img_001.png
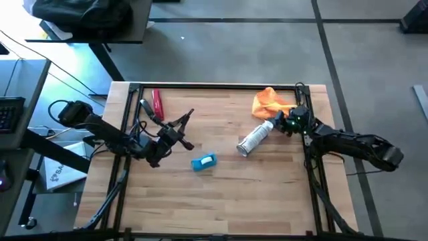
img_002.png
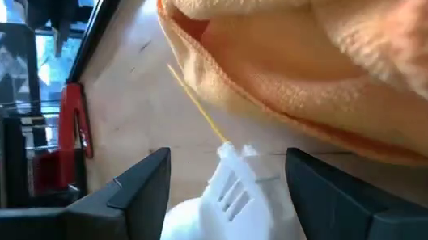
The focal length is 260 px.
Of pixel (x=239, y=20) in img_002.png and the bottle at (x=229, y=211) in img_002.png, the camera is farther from the bottle at (x=229, y=211) in img_002.png.
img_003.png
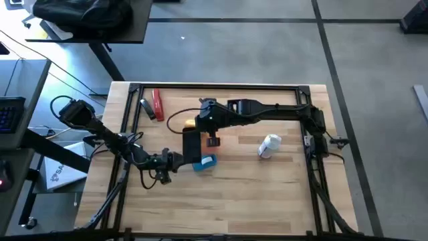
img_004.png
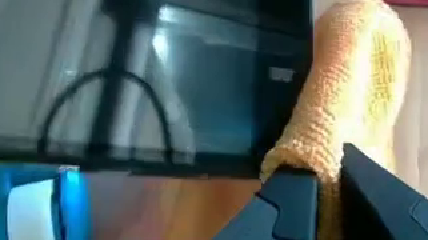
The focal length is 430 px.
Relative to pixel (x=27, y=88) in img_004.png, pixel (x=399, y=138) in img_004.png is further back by 24.2 centimetres.
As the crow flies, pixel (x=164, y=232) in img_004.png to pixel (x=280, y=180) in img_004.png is 24.7 centimetres.
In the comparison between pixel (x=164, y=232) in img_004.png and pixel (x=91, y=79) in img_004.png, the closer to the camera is pixel (x=91, y=79) in img_004.png.
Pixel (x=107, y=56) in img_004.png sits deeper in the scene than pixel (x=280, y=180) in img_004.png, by 4.1 centimetres.
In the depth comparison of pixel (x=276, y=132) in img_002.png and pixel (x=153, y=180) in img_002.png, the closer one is pixel (x=153, y=180) in img_002.png.
